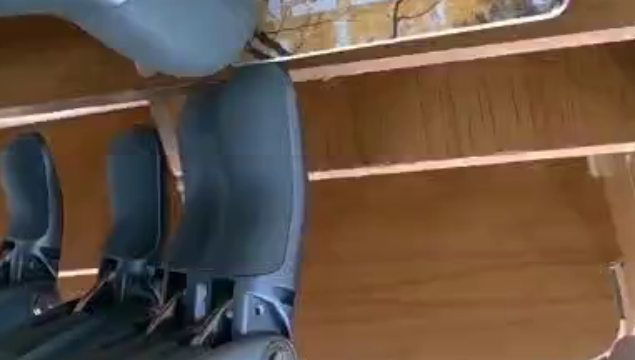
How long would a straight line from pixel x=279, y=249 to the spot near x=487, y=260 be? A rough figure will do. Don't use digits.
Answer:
nine centimetres
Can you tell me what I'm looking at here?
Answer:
A row of dark blue-grey padded objects that look like seat backs stands in front of brown wood-look panels with pale strips, with part of a picture showing at the top.
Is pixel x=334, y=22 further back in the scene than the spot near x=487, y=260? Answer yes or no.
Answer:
no
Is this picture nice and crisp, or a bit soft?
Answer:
It's a bit soft and blurry, with little fine detail.
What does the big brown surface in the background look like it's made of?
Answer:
Wood or wood-look panelling
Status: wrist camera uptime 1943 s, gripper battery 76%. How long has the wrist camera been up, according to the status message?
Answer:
The wrist camera has been up for 1943 s.
